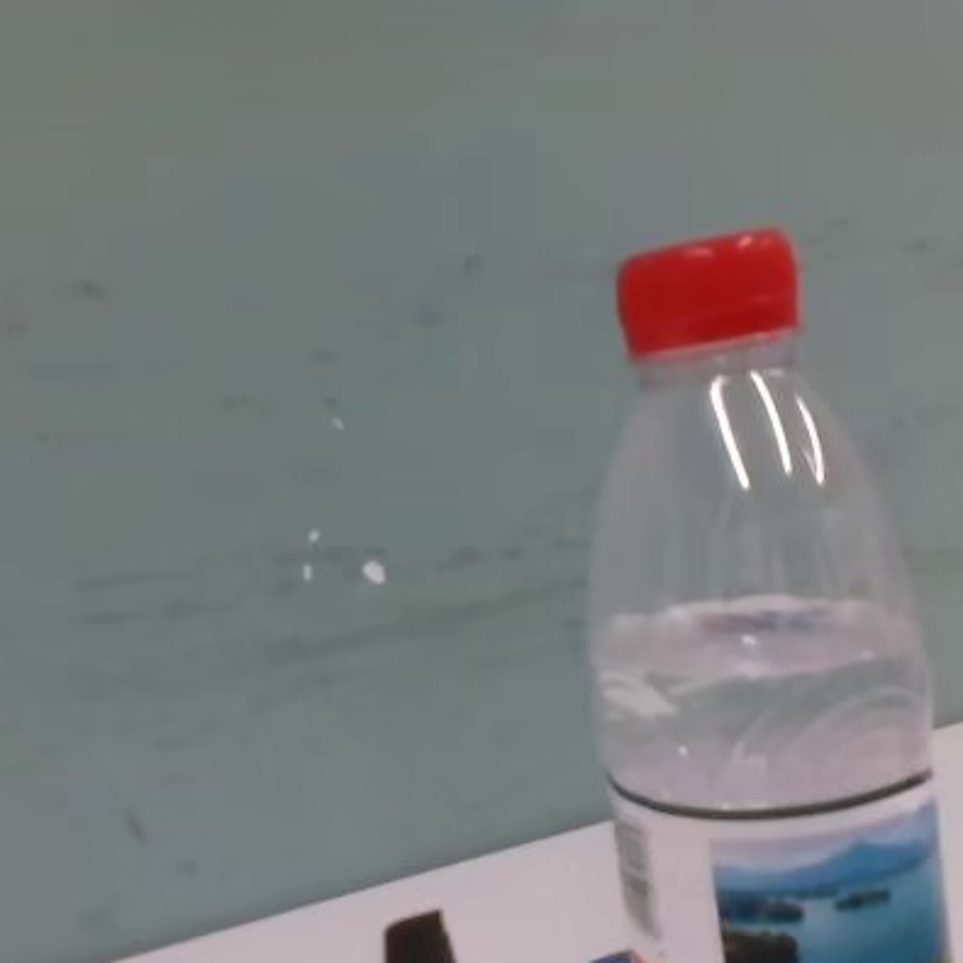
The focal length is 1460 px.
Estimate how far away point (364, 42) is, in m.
0.515
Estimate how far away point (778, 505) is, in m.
0.263
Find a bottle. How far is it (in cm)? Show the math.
Location: (761, 696)
Opposite edges: (590, 667), (913, 619)
Span in the image = sqrt((913 - 590)^2 + (667 - 619)^2) = 327 px
Actual span ≈ 6.0 cm
Depth = focal length * actual span / span in the image = 1460 * 6.0 / 327 = 26.8 cm
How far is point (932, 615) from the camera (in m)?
0.654
